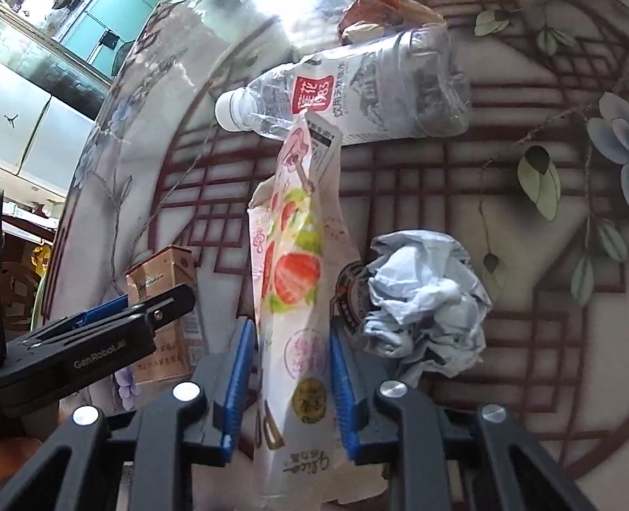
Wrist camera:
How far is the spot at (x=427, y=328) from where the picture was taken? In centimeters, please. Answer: 10.7 centimeters
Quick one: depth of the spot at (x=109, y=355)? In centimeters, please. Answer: 12.3 centimeters
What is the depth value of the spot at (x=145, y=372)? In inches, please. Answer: 7.8 inches
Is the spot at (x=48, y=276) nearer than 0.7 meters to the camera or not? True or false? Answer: true
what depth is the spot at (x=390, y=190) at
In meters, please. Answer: 0.185 meters
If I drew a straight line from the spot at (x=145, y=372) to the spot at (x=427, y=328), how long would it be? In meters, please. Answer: 0.185 meters
